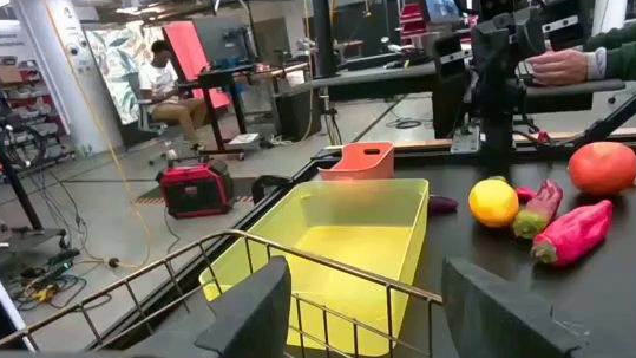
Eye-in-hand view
Would lifting the yellow fruit seen at (492, 197) straight up in the picture leave it on the right side of the image? Answer in JSON.
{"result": "yes"}
Does a rightward nudge carry the bell pepper seen at (577, 230) away from the centre or toward the centre of the image? Answer in JSON.
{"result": "away from the centre"}
